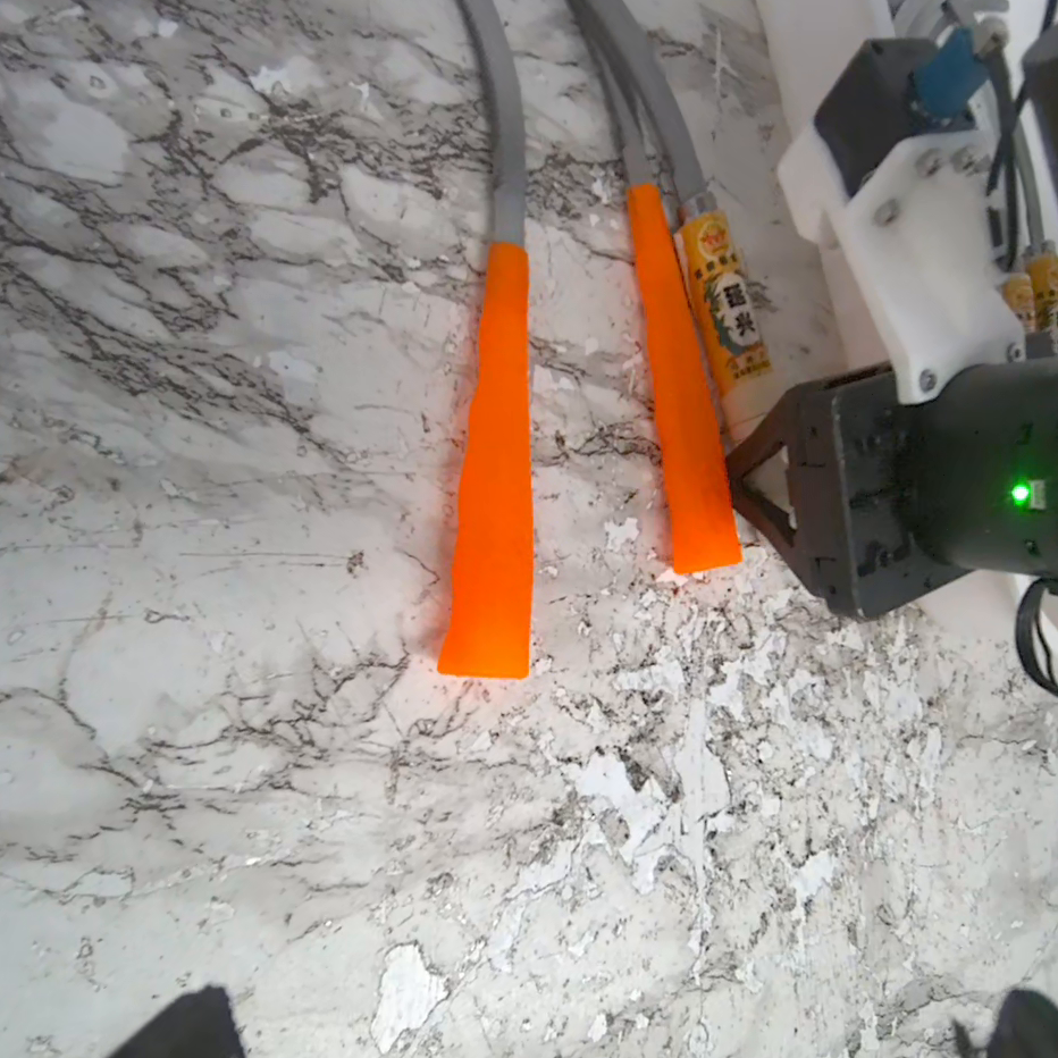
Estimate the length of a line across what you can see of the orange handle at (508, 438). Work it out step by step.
Actual span ≈ 13.8 cm
Edges: (482, 677), (528, 269)
Span in the image = √((528 - 482)² + (677 - 269)²) = 411 px
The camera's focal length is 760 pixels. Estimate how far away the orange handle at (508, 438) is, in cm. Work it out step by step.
Distance = focal length · actual span / span in the image = 760 · 13.8 / 411 = 25.5 cm
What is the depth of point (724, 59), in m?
0.335
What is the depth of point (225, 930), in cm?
22.6
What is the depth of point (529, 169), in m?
0.288
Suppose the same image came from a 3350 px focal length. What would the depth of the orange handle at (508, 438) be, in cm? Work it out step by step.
Distance = focal length · actual span / span in the image = 3350 · 13.8 / 411 = 112.5 cm
